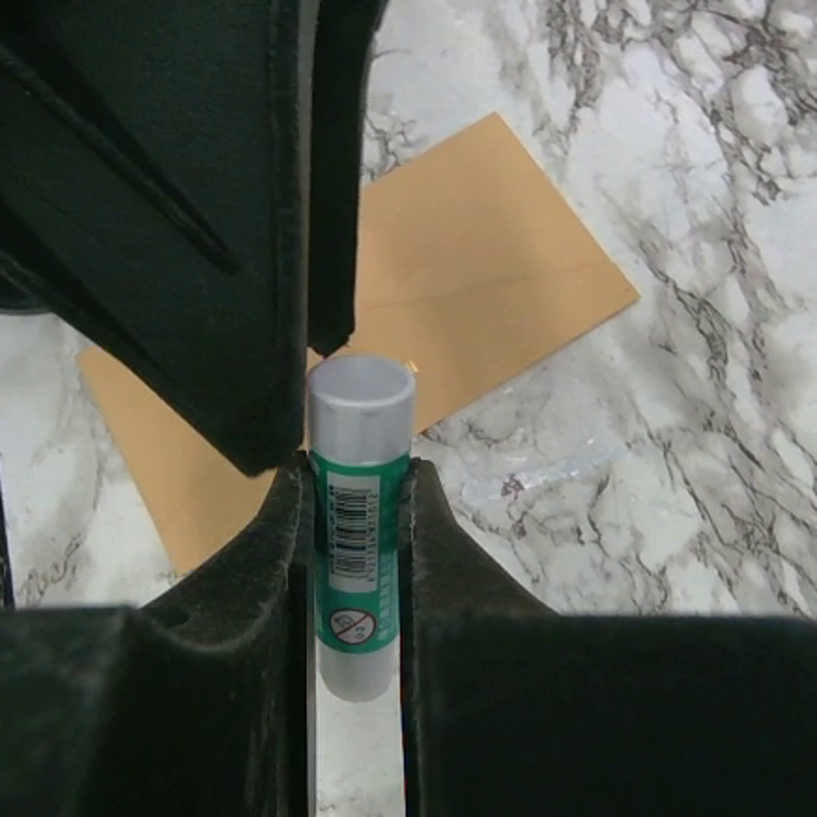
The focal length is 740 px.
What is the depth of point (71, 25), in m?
0.097
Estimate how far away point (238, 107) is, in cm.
10.1
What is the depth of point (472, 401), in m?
0.301
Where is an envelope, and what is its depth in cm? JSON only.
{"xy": [485, 273], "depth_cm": 31.5}
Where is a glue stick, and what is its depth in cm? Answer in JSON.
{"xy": [361, 395], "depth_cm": 12.6}
